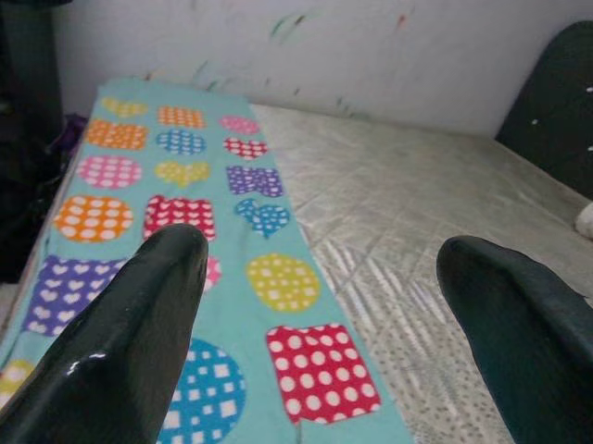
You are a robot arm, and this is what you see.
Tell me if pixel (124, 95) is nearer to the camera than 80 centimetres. No
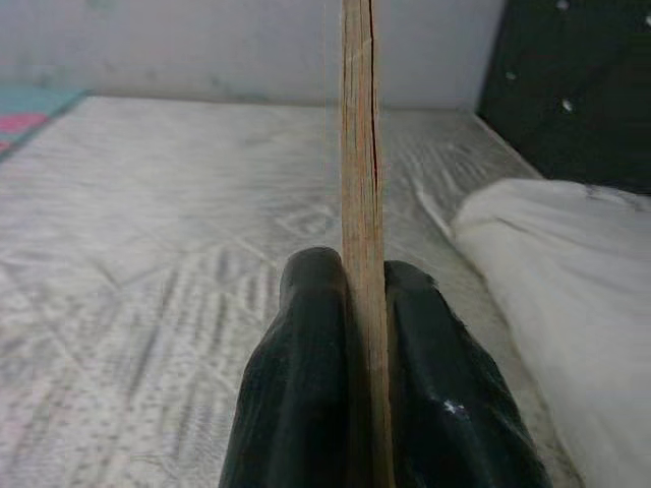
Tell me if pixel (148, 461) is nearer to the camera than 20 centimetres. No
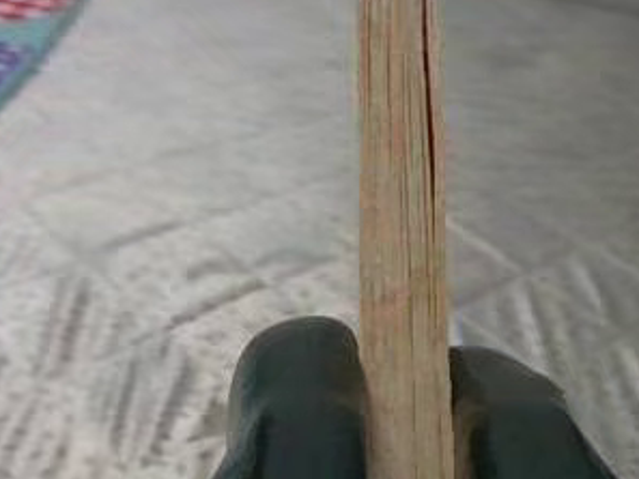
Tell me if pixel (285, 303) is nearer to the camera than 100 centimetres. Yes
